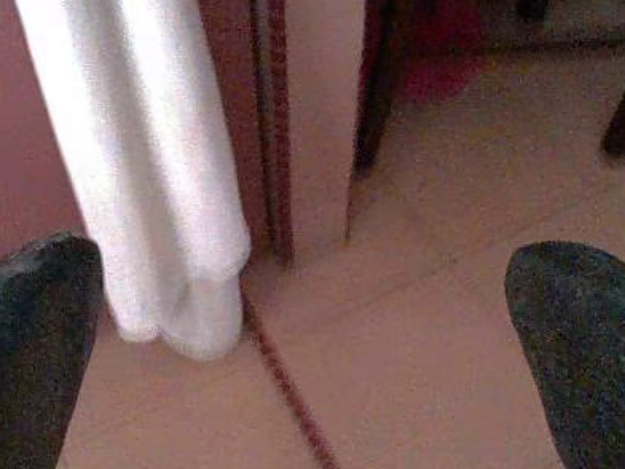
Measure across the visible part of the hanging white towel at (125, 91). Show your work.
Actual span ≈ 12.9 cm
Edge pixels: (48, 114), (212, 67)
Apparent span = √((212 - 48)² + (114 - 67)²) = 171 px
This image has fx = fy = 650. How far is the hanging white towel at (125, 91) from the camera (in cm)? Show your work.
Distance = focal length × actual span / apparent span = 650 × 12.9 / 171 = 49.0 cm
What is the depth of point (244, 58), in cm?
63.1
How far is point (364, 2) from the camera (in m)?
0.62
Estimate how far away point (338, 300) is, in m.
0.87
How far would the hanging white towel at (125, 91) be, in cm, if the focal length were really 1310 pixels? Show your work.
Distance = focal length × actual span / apparent span = 1310 × 12.9 / 171 = 98.8 cm
